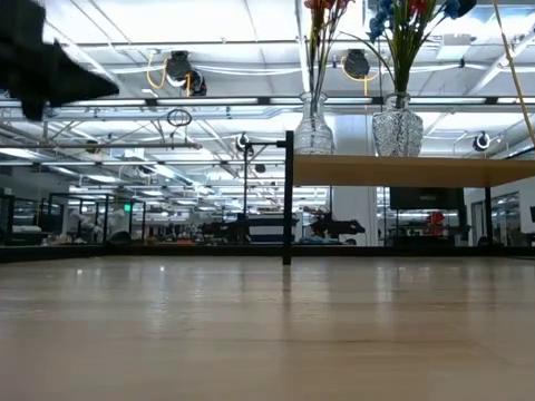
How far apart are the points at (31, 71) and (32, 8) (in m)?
0.06
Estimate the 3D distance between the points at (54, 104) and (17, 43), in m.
0.12
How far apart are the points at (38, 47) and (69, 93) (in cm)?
8.8
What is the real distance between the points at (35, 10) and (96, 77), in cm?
10.0
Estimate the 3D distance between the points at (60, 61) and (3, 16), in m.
0.06
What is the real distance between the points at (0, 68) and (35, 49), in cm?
7.7
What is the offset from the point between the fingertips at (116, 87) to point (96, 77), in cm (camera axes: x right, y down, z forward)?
-1.1, -0.5, -2.3
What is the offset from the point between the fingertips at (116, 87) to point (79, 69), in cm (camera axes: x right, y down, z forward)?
-2.3, -1.0, -3.5
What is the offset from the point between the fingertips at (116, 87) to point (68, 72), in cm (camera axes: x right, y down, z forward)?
-3.1, -0.4, -4.2
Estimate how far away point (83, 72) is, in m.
0.42
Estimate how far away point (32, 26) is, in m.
0.33
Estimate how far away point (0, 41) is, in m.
0.37
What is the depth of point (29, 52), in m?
0.33
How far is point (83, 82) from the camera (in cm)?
41.7
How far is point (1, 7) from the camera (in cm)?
37.6
